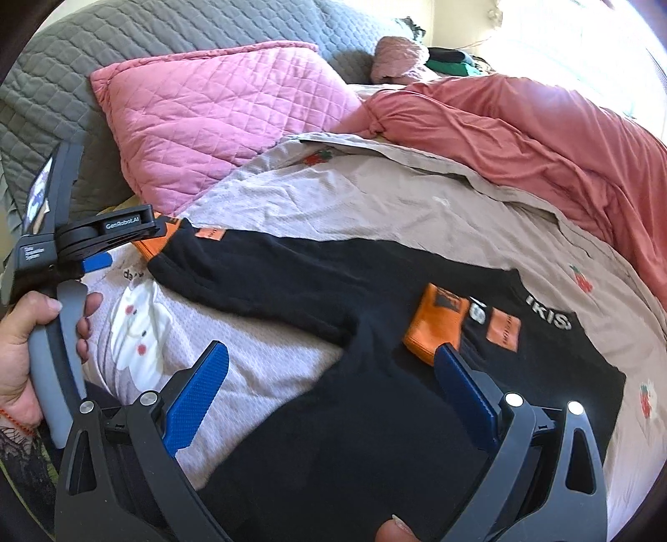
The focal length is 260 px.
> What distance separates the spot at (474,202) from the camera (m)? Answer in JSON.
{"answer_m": 0.420}
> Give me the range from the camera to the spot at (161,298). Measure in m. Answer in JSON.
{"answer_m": 0.248}
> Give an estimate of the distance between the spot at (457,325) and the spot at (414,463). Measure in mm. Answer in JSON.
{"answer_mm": 140}
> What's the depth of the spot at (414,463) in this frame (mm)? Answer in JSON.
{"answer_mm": 148}
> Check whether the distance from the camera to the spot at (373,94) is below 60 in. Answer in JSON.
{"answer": true}
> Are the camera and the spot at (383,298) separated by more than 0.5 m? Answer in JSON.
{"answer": false}
